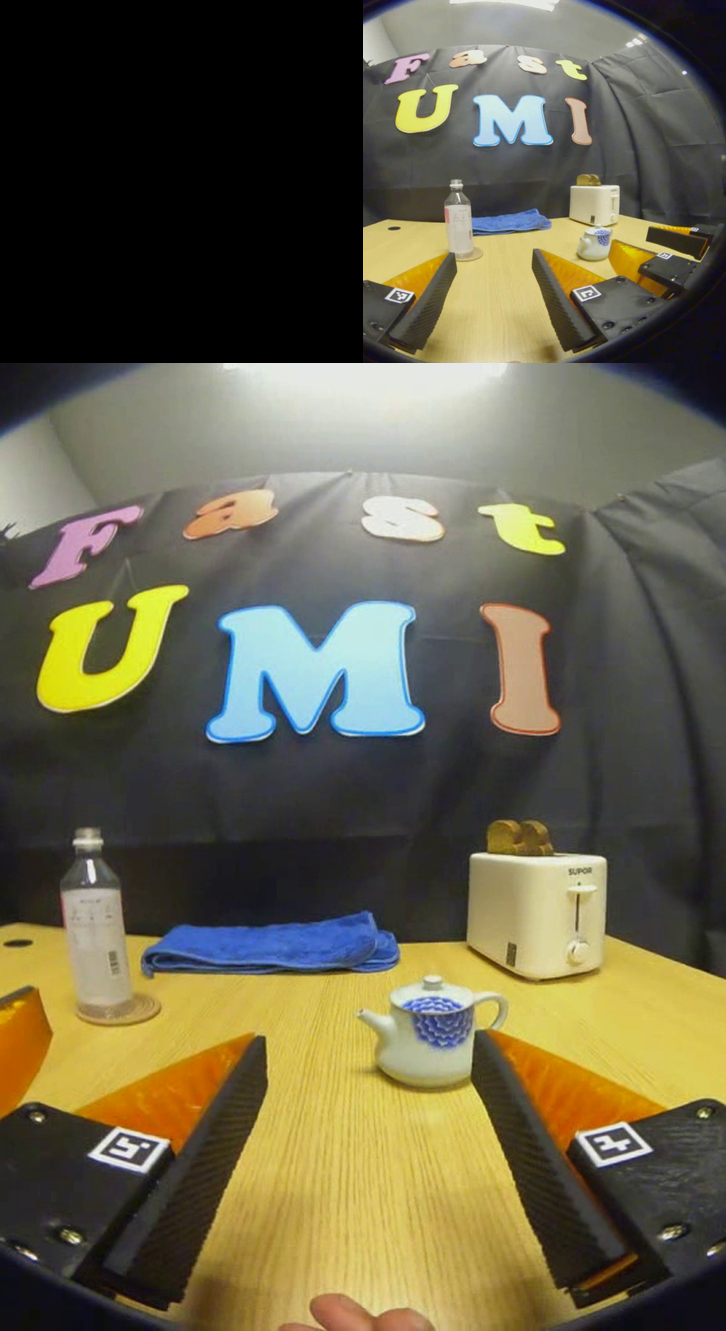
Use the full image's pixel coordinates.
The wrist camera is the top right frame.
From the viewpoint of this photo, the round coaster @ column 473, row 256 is 33.7cm away.
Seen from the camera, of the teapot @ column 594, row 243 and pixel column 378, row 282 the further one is the teapot @ column 594, row 243.
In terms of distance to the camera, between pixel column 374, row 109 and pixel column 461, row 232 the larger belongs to pixel column 374, row 109.
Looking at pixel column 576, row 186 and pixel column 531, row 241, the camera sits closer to pixel column 531, row 241.
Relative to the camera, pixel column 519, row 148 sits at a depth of 72.6cm.
